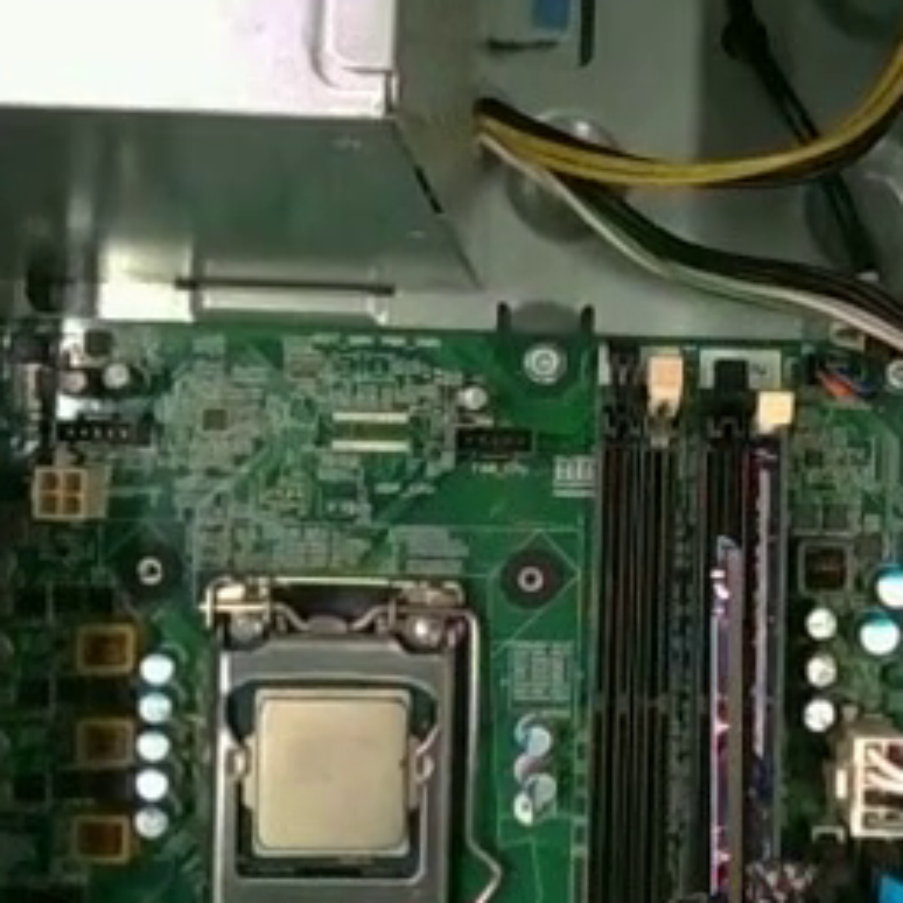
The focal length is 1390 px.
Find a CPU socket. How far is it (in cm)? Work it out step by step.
Position in the image: (348, 677)
Edges: (215, 761), (460, 761)
Apparent size = 460 − 215 = 245 px
Physical size ≈ 4.7 cm
Depth = focal length × physical size ÷ apparent size = 1390 × 4.7 ÷ 245 = 26.7 cm
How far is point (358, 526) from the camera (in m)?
0.277
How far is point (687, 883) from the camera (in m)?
0.273
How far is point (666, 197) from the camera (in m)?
0.288
